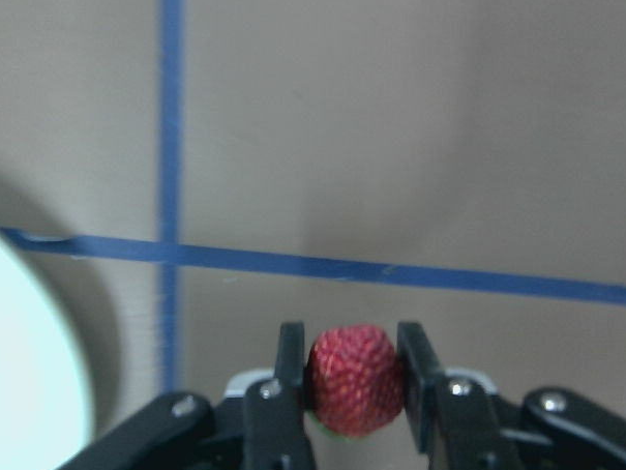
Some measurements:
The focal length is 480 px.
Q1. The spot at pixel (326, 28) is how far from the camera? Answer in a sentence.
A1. The distance between the lens and the spot at pixel (326, 28) is 0.190 m.

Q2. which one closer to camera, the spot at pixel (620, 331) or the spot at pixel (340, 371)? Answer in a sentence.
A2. Between the spot at pixel (620, 331) and the spot at pixel (340, 371), the one that comes first in depth is the spot at pixel (340, 371).

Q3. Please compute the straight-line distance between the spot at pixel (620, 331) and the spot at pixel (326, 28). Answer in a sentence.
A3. Measured point to point, the spot at pixel (620, 331) and the spot at pixel (326, 28) are 0.188 m apart.

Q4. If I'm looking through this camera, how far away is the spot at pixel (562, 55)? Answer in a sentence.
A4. The distance between the lens and the spot at pixel (562, 55) is 0.193 m.

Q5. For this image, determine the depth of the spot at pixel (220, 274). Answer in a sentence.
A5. The camera depth at the spot at pixel (220, 274) is 0.213 m.

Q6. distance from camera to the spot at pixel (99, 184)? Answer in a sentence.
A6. The camera sees the spot at pixel (99, 184) at a depth of 0.204 m.

